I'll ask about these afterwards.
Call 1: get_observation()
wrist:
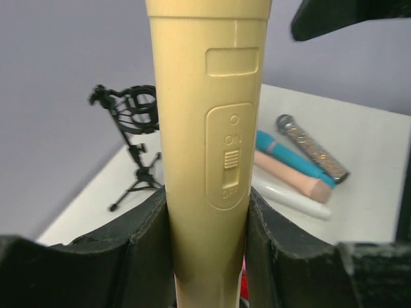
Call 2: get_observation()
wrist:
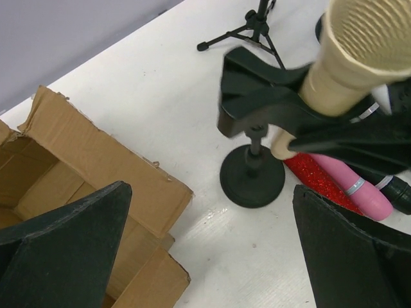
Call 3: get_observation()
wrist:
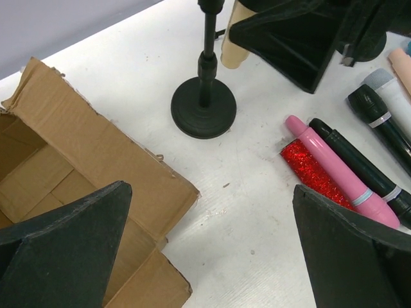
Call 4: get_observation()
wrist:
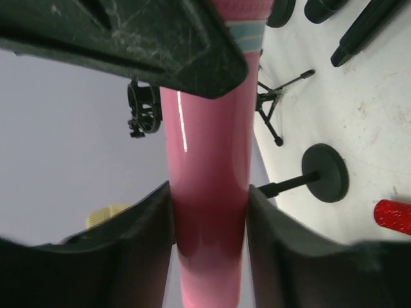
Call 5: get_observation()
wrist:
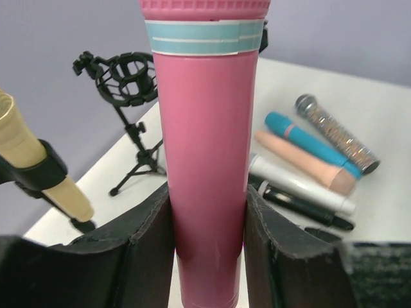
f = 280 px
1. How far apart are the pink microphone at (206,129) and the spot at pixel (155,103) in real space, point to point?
Just about 74.6 cm.
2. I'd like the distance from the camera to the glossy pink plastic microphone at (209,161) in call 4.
9.8 cm.
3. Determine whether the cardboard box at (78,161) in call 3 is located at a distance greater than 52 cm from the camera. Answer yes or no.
no
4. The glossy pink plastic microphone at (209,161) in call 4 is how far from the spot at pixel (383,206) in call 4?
approx 36.0 cm
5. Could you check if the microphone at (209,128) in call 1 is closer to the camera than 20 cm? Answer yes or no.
yes
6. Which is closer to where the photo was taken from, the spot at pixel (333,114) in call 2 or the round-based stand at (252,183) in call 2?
The spot at pixel (333,114) in call 2, I think.
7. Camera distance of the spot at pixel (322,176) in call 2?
Around 44.3 cm.
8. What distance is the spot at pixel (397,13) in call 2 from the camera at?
It's 9.5 cm away.
